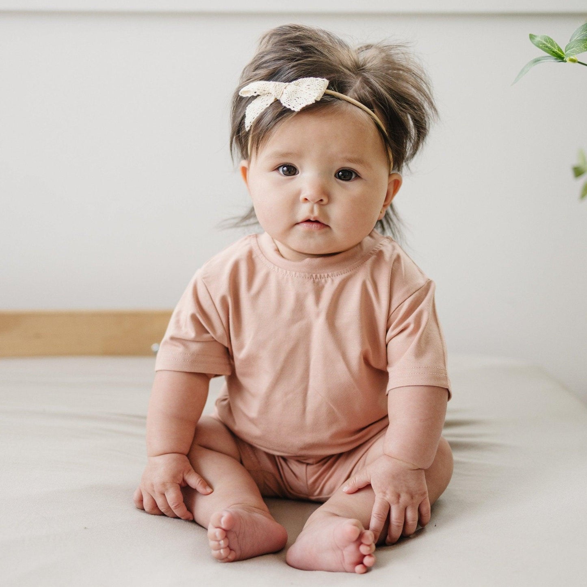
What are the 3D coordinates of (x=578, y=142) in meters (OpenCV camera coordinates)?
(0.64, -0.34, 1.61)

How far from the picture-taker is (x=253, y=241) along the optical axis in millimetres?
896

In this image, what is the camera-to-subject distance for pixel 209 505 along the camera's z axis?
75 centimetres

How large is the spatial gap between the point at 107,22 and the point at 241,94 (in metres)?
0.89

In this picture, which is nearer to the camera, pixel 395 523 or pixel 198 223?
pixel 395 523

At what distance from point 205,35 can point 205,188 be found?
13.2 inches

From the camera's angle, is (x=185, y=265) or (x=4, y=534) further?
(x=185, y=265)

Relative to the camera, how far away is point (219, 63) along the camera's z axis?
1586mm

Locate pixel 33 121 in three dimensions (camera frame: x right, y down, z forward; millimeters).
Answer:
(-587, -389, 1611)

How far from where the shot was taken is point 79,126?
5.31ft

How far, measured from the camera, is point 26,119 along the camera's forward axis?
1609 millimetres

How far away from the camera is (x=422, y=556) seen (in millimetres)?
665

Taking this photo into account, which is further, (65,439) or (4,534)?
(65,439)

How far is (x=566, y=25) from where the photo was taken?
5.05ft

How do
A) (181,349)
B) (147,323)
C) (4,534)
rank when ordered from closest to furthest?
(4,534) < (181,349) < (147,323)

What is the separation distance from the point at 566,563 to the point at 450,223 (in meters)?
1.11

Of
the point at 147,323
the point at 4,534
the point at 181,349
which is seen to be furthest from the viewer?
the point at 147,323

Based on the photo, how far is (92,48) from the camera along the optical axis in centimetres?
158

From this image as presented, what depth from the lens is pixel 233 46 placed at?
5.17ft

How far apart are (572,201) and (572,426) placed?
2.43 ft

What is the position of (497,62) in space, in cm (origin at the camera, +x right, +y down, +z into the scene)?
(45, -51, 158)

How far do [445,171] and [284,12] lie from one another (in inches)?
19.7

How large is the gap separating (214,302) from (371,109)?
29cm
